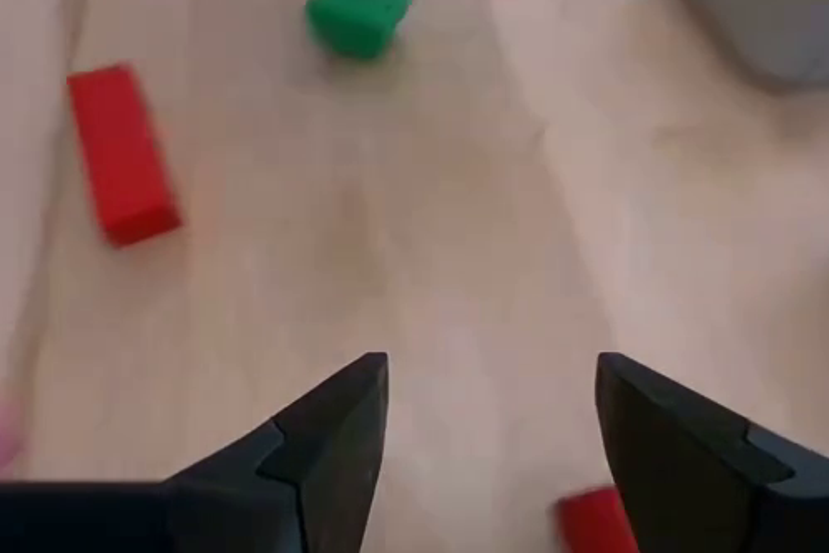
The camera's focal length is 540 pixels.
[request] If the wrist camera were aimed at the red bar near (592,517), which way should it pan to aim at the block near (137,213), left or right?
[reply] Left.
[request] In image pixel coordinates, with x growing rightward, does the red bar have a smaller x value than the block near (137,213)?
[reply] No.
